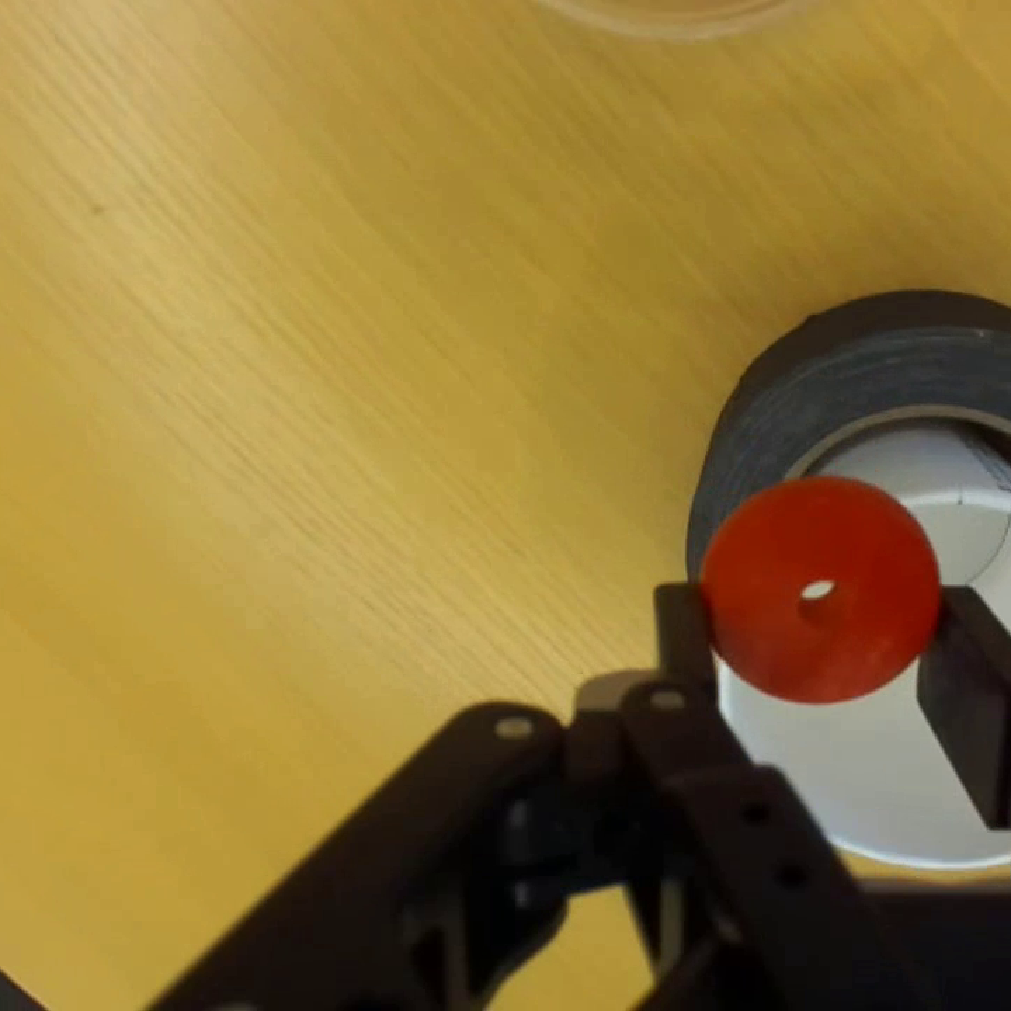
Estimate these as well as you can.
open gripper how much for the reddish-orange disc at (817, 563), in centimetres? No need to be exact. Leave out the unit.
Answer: 3
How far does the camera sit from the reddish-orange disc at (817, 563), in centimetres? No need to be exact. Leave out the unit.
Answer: 15
